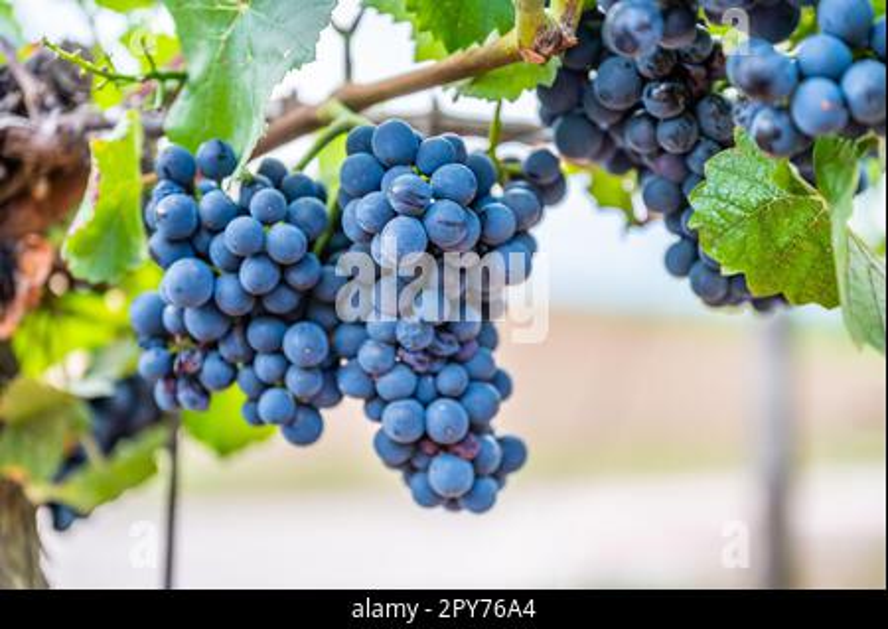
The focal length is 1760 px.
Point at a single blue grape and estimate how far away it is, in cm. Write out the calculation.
Pixel: (819, 107)
Edges: (806, 79), (831, 133)
Span in the image = √((831 − 806)² + (133 − 79)²) = 60 px
Physical span ≈ 1.7 cm
Distance from the camera = focal length × physical span / span in the image = 1760 × 1.7 / 60 = 49.9 cm
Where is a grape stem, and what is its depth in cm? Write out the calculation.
Pixel: (109, 71)
Edges: (44, 44), (184, 81)
Span in the image = √((184 − 44)² + (81 − 44)²) = 145 px
Physical span ≈ 5.8 cm
Distance from the camera = focal length × physical span / span in the image = 1760 × 5.8 / 145 = 70.4 cm
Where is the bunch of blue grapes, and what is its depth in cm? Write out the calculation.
Pixel: (437, 322)
Edges: (437, 137), (444, 507)
Span in the image = √((444 − 437)² + (507 − 137)²) = 370 px
Physical span ≈ 14.2 cm
Distance from the camera = focal length × physical span / span in the image = 1760 × 14.2 / 370 = 67.5 cm
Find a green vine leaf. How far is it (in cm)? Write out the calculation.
Pixel: (766, 225)
Edges: (713, 158), (831, 306)
Span in the image = √((831 − 713)² + (306 − 158)²) = 189 px
Physical span ≈ 6.6 cm
Distance from the camera = focal length × physical span / span in the image = 1760 × 6.6 / 189 = 61.5 cm
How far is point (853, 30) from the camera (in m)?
0.51
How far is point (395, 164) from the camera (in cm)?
64.6
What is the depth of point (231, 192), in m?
0.69
